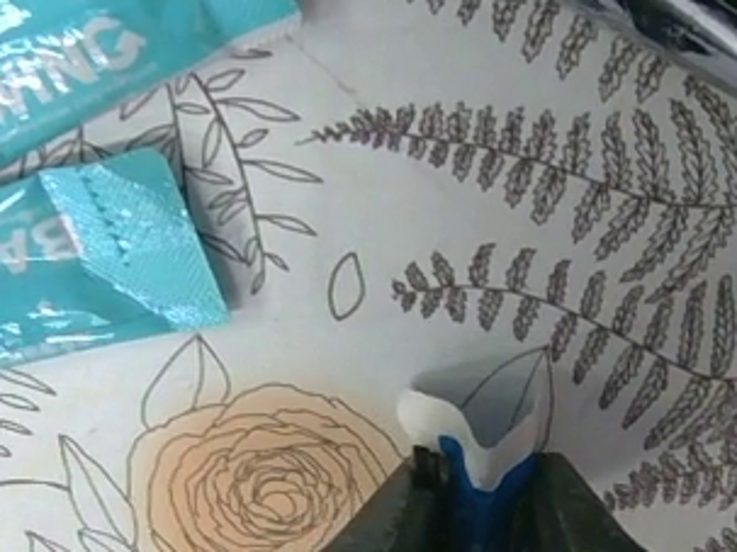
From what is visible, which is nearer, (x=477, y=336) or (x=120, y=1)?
(x=120, y=1)

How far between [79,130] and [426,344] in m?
0.051

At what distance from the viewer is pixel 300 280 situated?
139mm

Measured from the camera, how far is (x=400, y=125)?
0.131m

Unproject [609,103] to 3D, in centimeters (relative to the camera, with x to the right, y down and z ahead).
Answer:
(3.0, -2.1, 12.9)

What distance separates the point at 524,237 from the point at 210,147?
0.041m

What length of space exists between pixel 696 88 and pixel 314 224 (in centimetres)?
5.1

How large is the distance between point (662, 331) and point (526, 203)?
0.087 ft

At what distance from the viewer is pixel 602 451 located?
14.7 centimetres

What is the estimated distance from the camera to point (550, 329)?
14.0 centimetres

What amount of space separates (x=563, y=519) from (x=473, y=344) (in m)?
0.036

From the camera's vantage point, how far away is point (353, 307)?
14.0 cm

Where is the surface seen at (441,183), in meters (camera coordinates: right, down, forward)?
(0.009, -0.012, 0.133)

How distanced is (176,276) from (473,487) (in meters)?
0.047

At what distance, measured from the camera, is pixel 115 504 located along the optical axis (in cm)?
15.3

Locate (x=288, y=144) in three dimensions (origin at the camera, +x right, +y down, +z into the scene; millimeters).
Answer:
(-9, -16, 133)

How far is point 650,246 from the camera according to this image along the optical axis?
5.32 inches

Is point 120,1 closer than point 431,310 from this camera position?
Yes

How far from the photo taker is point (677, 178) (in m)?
0.132

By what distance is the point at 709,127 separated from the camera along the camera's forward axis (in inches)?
5.09
